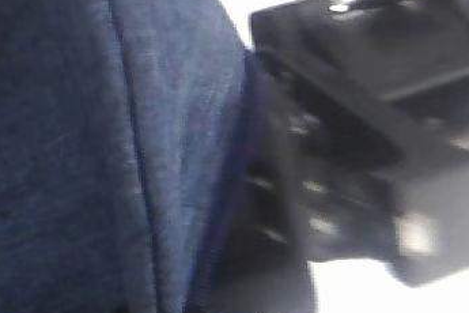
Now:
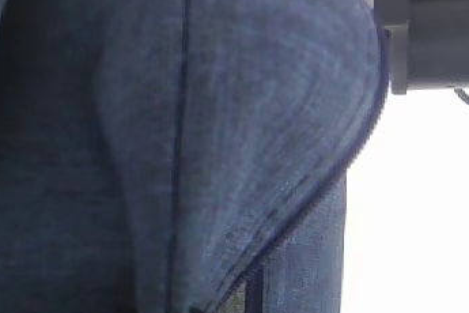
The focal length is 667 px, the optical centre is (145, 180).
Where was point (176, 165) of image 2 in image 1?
moved
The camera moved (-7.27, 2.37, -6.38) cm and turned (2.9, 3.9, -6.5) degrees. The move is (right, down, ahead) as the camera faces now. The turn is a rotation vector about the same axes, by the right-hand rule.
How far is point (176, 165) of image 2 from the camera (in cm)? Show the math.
Match in image 1: it moved, so can't triangulate
Depth ≈ 10.7 cm
